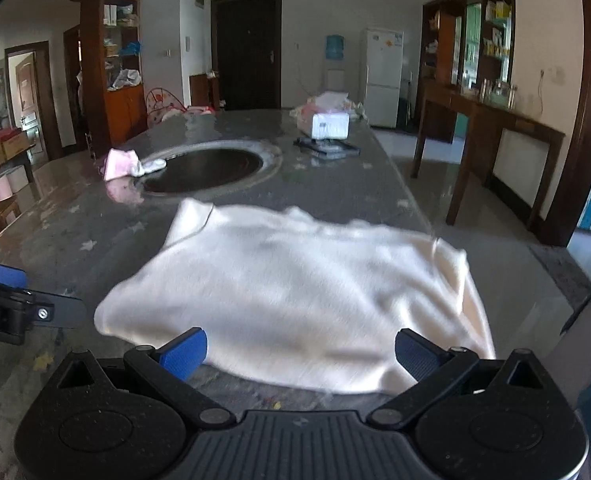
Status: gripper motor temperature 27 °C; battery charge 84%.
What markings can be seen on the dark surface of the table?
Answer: The dark tabletop has scattered, lighter star-like markings.
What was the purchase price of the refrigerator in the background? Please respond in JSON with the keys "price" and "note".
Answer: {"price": null, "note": "The purchase price cannot be determined from the photo."}
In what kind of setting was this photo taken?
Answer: The photo was taken indoors, in a room that appears to be part of a home.
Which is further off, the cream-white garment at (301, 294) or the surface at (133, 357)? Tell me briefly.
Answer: The cream-white garment at (301, 294), it's more distant.
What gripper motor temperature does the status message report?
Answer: 27 °C
